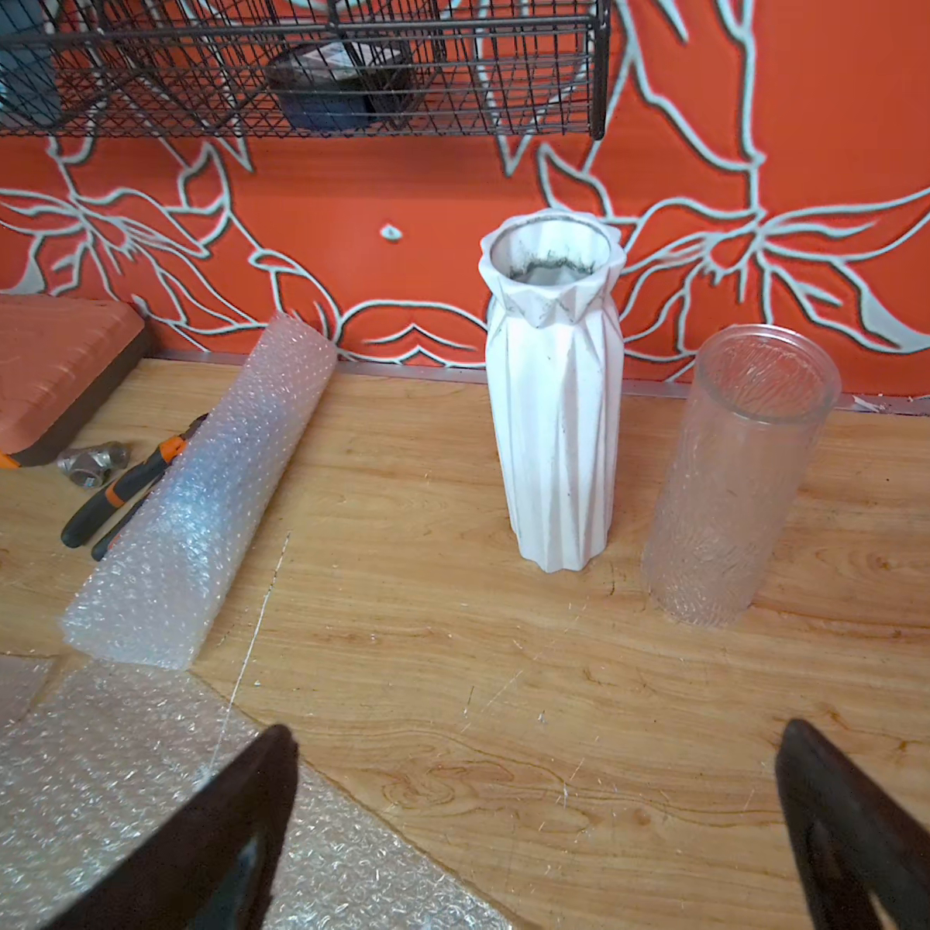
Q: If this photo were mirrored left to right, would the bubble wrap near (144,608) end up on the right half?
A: Yes
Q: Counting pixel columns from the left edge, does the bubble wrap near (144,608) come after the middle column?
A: No
